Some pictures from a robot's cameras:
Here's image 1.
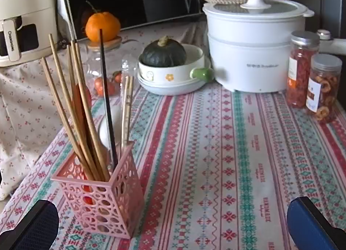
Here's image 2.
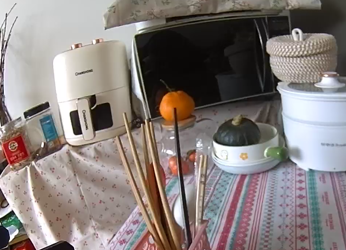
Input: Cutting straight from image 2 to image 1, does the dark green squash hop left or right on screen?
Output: left
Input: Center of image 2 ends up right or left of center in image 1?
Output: left
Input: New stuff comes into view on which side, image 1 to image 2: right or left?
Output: left
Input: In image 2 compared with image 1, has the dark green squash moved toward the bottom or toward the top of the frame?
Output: toward the bottom
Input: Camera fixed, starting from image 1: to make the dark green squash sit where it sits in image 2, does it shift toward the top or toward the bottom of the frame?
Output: toward the bottom
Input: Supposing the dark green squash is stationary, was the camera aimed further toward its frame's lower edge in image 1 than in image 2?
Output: yes
